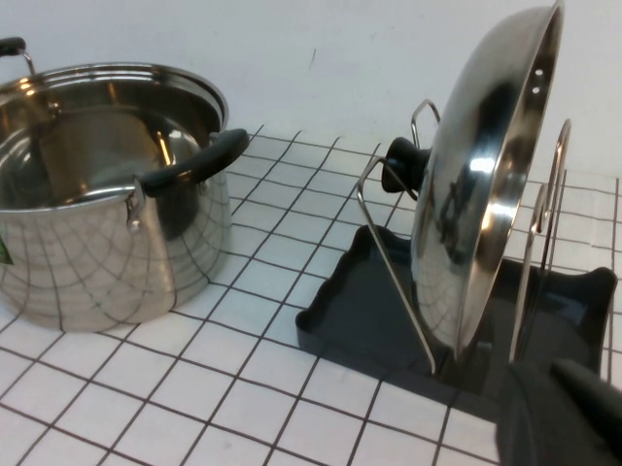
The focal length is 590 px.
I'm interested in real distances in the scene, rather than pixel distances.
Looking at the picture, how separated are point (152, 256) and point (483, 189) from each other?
253mm

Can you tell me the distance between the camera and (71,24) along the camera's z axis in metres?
0.728

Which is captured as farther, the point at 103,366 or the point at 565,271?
the point at 565,271

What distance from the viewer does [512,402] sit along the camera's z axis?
10.8 cm

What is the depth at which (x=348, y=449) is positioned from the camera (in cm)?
37.8

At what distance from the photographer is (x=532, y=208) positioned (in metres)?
0.564

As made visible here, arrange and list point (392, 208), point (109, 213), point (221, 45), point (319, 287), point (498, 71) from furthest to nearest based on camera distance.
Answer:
point (221, 45) → point (392, 208) → point (319, 287) → point (109, 213) → point (498, 71)

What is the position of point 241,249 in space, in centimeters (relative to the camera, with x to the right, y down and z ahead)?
(-6.2, 0.3, 53.7)

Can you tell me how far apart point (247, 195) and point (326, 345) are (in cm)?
22.8

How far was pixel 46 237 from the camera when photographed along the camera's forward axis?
385 mm

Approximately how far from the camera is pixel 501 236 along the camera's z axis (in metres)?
0.415

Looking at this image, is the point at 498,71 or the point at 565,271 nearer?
the point at 498,71

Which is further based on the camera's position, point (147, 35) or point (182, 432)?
point (147, 35)

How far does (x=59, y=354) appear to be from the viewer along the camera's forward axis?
0.451m

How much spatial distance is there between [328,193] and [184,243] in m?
0.202

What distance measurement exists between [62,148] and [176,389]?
0.908 feet

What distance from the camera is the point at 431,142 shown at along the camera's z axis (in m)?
0.655

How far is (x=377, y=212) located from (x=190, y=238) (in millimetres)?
202

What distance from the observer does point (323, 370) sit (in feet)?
1.403

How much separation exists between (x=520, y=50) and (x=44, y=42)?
0.677 meters

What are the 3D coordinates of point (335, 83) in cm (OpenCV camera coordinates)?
(2.9, -18.1, 65.4)

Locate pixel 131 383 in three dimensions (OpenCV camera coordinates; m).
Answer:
(-0.128, 0.100, 0.428)

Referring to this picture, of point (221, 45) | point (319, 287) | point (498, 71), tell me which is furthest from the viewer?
point (221, 45)
